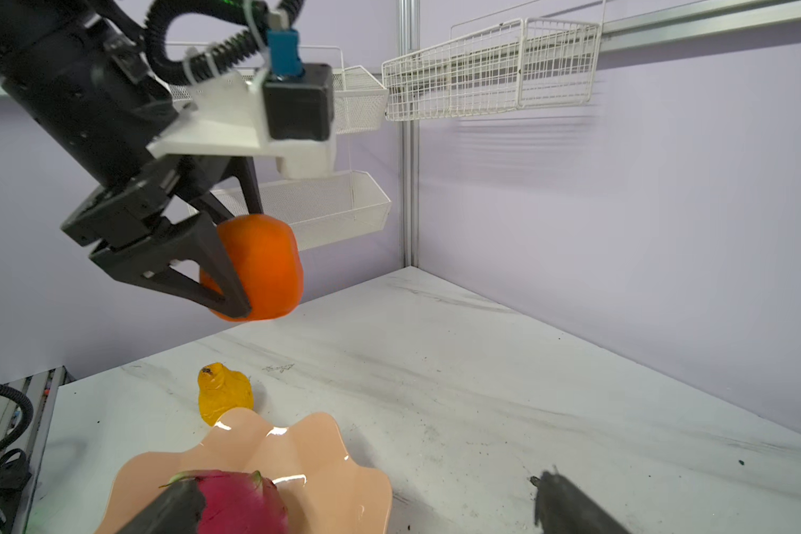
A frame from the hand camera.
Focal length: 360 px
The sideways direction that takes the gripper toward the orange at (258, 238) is left.
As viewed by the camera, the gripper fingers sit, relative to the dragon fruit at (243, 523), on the right.
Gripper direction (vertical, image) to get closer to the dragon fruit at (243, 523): down.
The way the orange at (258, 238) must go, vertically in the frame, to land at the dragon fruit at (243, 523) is down.
